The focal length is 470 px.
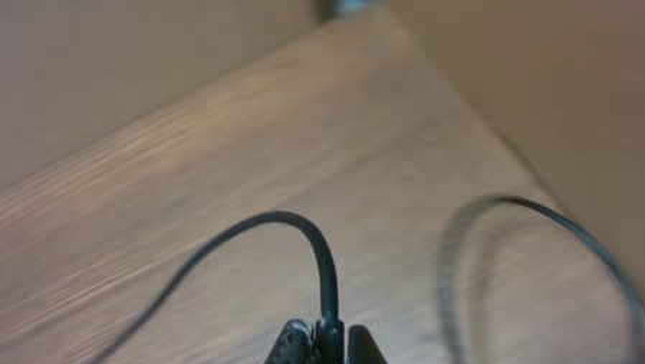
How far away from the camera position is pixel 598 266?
28.8 cm

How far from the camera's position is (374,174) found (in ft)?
1.208

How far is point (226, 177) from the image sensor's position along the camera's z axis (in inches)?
16.00

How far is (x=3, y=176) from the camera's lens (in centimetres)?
47.1

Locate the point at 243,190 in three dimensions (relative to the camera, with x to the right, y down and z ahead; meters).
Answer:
(-0.066, 0.007, 0.395)

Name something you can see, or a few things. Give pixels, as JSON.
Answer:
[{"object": "thin black cable", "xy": [288, 217]}]

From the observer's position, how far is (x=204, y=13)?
417 millimetres

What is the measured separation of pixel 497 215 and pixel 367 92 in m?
0.161

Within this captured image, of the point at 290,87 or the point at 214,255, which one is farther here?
the point at 290,87

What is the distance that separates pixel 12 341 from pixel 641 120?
0.455 meters

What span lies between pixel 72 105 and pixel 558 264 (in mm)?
429

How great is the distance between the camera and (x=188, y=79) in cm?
46.3

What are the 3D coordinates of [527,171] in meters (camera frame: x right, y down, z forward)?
(0.151, -0.007, 0.335)

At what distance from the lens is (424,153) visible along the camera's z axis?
366mm

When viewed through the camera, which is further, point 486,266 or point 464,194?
point 464,194

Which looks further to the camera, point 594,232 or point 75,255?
point 75,255

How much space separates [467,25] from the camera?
0.334 meters
